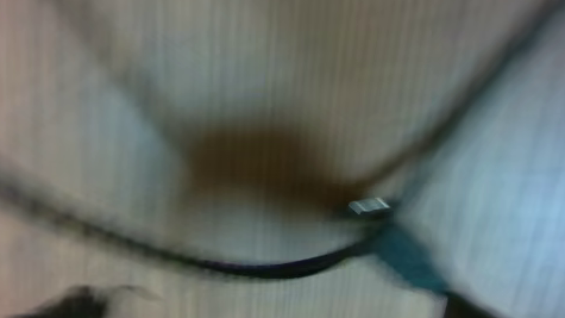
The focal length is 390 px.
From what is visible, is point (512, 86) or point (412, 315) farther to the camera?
point (412, 315)

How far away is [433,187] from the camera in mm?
121

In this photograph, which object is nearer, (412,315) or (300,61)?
(300,61)

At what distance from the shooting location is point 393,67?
11.2 cm

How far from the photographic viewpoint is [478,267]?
0.419ft

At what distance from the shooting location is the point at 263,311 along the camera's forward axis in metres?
0.137

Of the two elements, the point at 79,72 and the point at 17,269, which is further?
the point at 17,269

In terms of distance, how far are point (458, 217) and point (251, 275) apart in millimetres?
71

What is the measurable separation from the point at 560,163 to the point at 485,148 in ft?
0.077

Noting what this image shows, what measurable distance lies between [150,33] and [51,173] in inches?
2.29

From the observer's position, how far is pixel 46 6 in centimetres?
11.3

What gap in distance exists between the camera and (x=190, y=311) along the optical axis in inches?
5.45

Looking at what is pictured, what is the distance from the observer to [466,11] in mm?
108

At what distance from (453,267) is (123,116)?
0.387 ft

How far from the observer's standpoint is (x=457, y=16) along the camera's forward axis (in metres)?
0.108

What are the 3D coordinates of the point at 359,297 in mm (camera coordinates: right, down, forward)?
(27, 48, 133)

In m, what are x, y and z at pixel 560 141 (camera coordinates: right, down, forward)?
(0.083, -0.005, 0.115)

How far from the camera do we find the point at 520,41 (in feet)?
0.357

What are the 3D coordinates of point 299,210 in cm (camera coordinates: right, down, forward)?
(0.5, 1.7, 12.5)

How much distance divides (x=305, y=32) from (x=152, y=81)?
4.8 cm

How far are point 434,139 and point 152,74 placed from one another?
0.287 feet
